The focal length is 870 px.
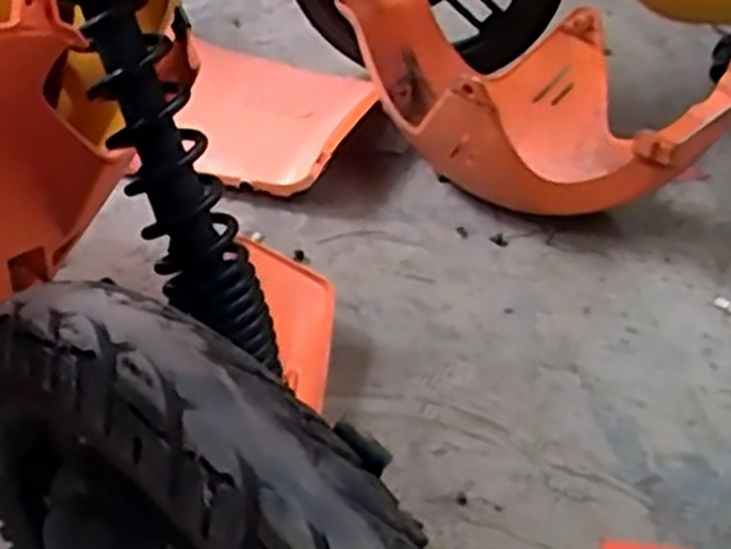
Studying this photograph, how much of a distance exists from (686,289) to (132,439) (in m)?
0.718

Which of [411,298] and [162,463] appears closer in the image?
[162,463]

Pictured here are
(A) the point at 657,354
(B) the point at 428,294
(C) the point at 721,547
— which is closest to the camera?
(C) the point at 721,547

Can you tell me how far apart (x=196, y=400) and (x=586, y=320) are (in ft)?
2.070

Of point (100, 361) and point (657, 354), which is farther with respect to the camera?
point (657, 354)

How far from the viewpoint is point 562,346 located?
0.833 m

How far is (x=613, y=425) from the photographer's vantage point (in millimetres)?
766

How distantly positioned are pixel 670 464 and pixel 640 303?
0.193m

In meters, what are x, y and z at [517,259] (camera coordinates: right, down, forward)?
(0.163, -0.016, 0.938)

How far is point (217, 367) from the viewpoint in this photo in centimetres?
30.2

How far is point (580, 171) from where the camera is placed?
100.1cm

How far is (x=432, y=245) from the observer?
96.5cm

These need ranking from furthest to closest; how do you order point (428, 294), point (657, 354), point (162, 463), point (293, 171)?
point (293, 171)
point (428, 294)
point (657, 354)
point (162, 463)

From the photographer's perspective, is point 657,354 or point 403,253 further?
point 403,253

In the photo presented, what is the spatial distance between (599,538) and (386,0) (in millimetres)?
640

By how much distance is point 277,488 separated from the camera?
0.273m

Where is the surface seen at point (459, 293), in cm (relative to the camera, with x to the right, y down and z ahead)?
(9.8, 1.9, 90.4)

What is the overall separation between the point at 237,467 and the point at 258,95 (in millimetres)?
965

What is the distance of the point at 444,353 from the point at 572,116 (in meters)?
0.347

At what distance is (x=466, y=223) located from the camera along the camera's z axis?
0.985m

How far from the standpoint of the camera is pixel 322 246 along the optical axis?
973 mm

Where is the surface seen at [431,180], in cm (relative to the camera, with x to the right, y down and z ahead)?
(7.8, -11.2, 103.7)

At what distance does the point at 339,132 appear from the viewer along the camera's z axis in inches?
39.89
